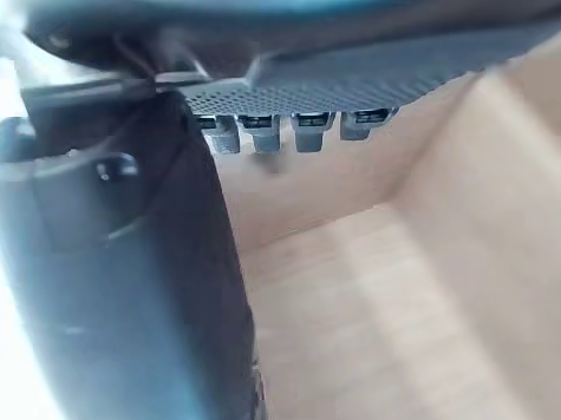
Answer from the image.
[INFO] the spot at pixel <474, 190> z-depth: 19 inches
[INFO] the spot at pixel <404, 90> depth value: 3 inches
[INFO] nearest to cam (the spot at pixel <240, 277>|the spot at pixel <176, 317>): The spot at pixel <176, 317>
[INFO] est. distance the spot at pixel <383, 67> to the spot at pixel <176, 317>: 2 inches
